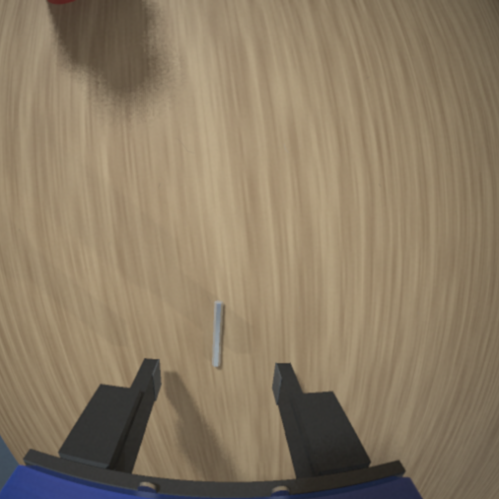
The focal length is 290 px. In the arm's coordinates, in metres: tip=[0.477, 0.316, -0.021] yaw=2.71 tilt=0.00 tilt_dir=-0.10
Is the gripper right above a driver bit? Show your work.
Driver bit: pixel (217, 332)
Spot straight below the gripper: (217, 366)
Gap right in the image: about 0.000 m
Gap up in the image: about 0.019 m
Image right, in the arm's axes = (cos(yaw), sin(yaw)) = (cos(2.71), sin(2.71)) = (-0.908, 0.418)
Image up, in the arm's axes = (-sin(yaw), cos(yaw)) = (-0.418, -0.908)
Move = gap right * image right + gap up * image up = 0.000 * (-0.908, 0.418) + 0.019 * (-0.418, -0.908) = (-0.008, -0.017) m
Goal = tip + move = (0.477, 0.316) + (-0.008, -0.017) = (0.469, 0.299) m
Distance to move = sqrt((-0.008)^2 + (-0.017)^2) = 0.019 m
Lined up (within 0.02 m)? 0.019 < 0.02, so yes
